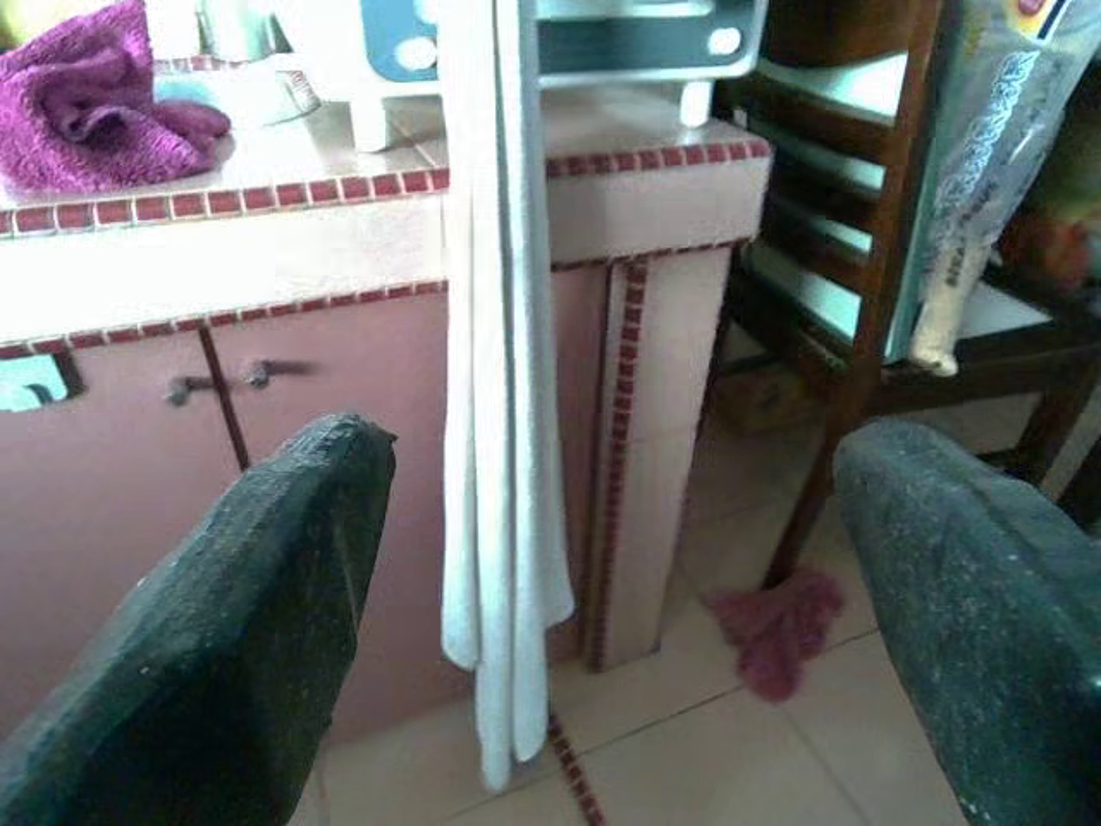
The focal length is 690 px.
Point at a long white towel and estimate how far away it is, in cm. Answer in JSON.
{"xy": [498, 345], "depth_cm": 48.0}
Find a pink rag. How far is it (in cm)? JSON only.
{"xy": [776, 630], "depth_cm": 101.9}
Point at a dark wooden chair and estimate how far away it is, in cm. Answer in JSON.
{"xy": [878, 293], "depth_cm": 74.8}
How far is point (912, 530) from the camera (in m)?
0.079
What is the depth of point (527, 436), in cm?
52.7
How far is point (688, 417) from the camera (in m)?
0.736
